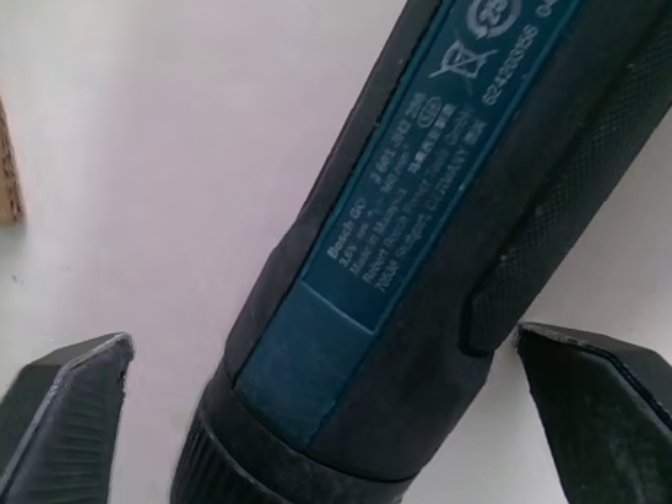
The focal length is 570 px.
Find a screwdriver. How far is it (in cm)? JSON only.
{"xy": [519, 89], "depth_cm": 6.3}
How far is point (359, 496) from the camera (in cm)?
8.5
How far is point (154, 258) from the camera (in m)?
0.114
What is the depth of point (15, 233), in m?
0.125
